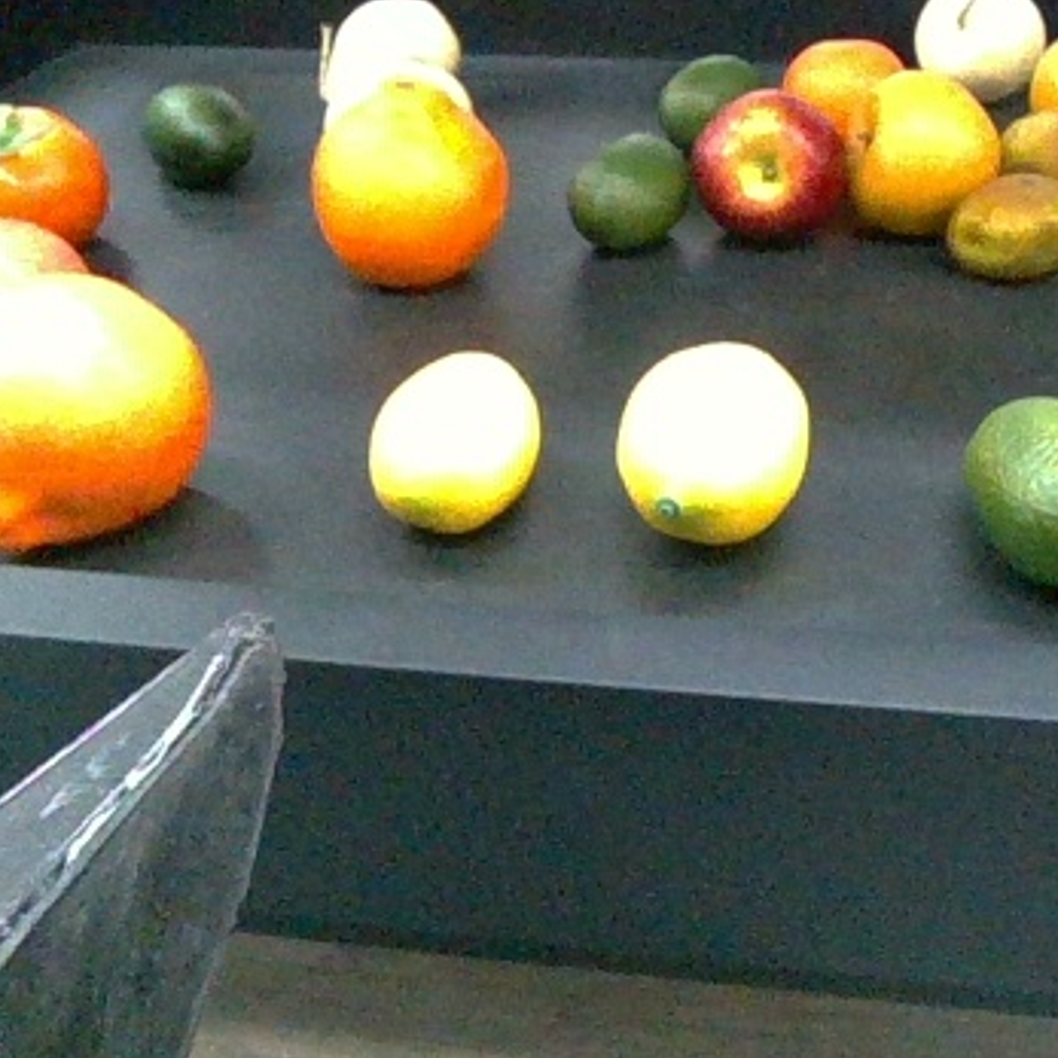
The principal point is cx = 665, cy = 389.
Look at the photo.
Give the 3D coordinates of the lemon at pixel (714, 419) relative to the camera origin, in inches, with the axis convention x right, y down, z forward.
[0.7, 0.4, 16.1]
Please state where the red apple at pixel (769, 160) is relative to the camera as three numbers (x, y, z) in inches, using axes x right, y down, z forward.
[2.2, -4.8, 25.5]
